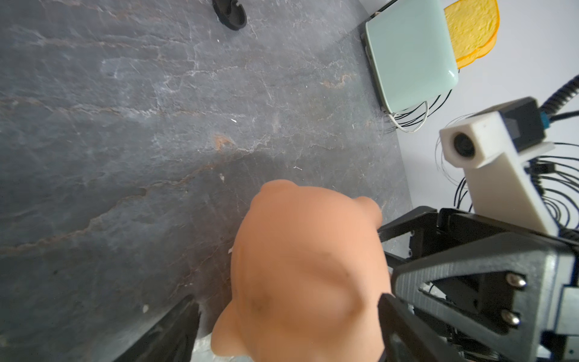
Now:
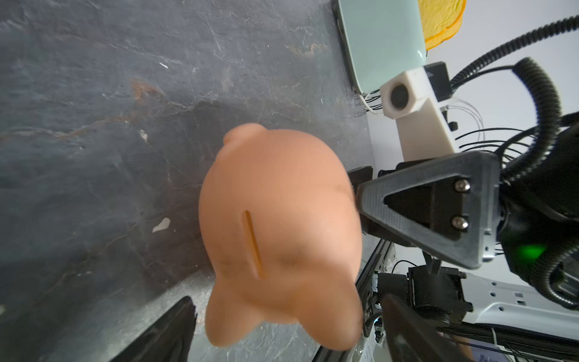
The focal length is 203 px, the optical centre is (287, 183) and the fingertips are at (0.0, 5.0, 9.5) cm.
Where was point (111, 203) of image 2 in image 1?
[203, 231]
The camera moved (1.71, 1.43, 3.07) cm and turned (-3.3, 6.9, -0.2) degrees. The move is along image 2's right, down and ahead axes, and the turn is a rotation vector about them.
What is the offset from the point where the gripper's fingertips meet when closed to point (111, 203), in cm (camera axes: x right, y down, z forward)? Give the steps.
In image 1: (203, 231)
Lens distortion: small
Without the rotation = (203, 231) rotated by (3.3, -6.9, 0.2) degrees = (174, 221)
Parallax in x = 174 − 111 = 63 px
Pixels from centre = 174 − 287 = -113 px
Depth = (focal length × move right − pixels from centre × move ahead) / parallax = (203 × 1.71 − (-113) × 3.07) / 63 = (347.13 − (-346.91)) / 63 = 694.04 / 63 = 11.0 cm
Right of the camera = (x − centre x) × depth / focal length = (111 − 287) × 11.0 / 203 = -9.5 cm
Down from the camera = (y − centre y) × depth / focal length = (203 − 183) × 11.0 / 203 = 1.1 cm
From the fingertips = (right, down, depth) − fingertips = (-9.5, 1.1, 11.0) − (0.0, 5.0, 9.5) = (-9.5, -3.9, 1.5) cm
Between the fingers? no
